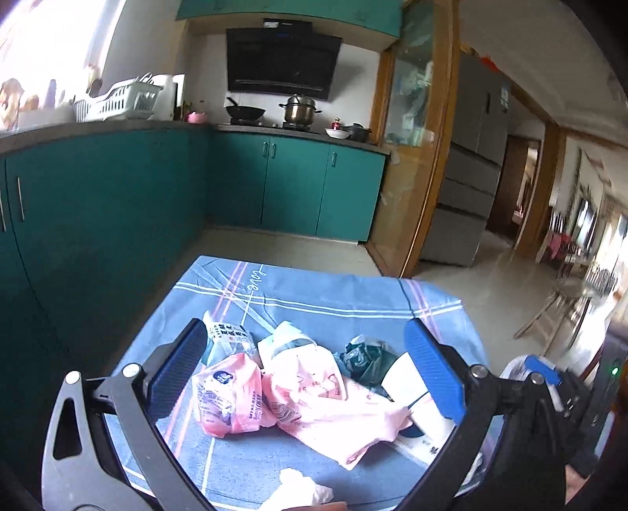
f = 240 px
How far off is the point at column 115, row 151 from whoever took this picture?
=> Depth: 22.1 inches.
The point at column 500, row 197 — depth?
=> Depth: 135.0 inches.
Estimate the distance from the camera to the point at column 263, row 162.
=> Somewhere near 62.9 inches.
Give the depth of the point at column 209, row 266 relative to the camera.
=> That's 17.5 inches.
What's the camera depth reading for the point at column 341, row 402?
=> Roughly 6.5 inches.
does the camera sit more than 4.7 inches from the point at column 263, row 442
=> yep
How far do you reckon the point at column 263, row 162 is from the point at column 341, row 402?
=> The distance is about 64.8 inches.
